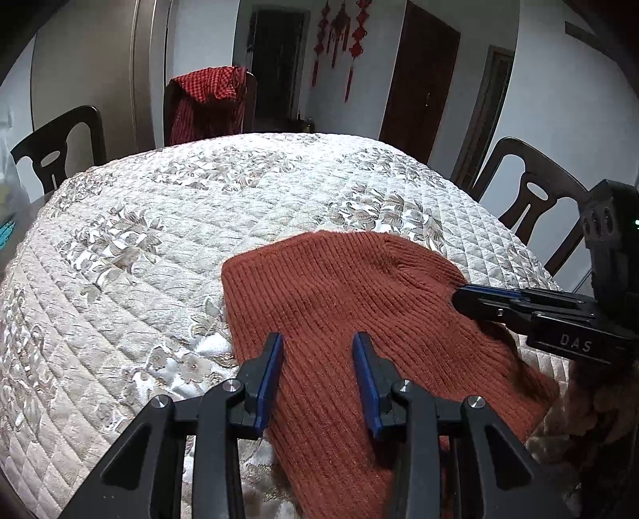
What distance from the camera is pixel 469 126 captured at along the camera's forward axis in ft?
6.452

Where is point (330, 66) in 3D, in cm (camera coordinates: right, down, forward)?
(16.9, -246.3, 214.6)

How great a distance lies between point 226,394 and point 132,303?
0.144m

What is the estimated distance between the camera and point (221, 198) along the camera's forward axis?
27.3 cm

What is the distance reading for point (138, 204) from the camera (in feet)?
0.828

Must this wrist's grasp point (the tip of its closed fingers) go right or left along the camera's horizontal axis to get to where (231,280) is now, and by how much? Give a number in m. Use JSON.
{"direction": "left", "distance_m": 0.055}

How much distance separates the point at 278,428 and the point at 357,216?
23.8 cm

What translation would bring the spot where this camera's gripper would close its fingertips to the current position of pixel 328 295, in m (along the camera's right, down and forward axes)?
(0.008, -0.022, 0.016)

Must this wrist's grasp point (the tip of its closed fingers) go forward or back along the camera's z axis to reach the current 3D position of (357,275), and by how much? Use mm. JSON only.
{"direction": "forward", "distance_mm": 31}

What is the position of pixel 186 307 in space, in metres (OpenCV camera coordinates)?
(-0.096, 0.025, 0.164)

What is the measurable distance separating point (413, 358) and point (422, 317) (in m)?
0.029

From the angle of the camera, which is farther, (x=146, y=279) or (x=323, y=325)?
(x=146, y=279)

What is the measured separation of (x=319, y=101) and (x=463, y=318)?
130.14 inches

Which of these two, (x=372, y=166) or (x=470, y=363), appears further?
(x=372, y=166)

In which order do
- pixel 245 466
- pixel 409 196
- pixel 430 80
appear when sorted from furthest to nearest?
pixel 430 80
pixel 409 196
pixel 245 466

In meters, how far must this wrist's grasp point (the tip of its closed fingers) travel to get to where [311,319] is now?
0.010

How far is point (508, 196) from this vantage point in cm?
55.6

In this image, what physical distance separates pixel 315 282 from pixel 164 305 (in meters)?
0.117

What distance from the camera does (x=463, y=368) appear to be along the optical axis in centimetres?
11.7

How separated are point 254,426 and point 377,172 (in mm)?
414

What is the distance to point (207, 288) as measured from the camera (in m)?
0.177

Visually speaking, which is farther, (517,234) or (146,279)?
(517,234)

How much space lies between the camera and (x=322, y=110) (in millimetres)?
2595

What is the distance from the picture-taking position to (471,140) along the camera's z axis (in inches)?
80.10

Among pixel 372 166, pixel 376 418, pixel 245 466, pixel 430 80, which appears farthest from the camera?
pixel 430 80

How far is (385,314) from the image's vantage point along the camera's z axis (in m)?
0.140

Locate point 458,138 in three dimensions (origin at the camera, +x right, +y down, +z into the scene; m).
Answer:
(1.638, -1.552, 2.153)
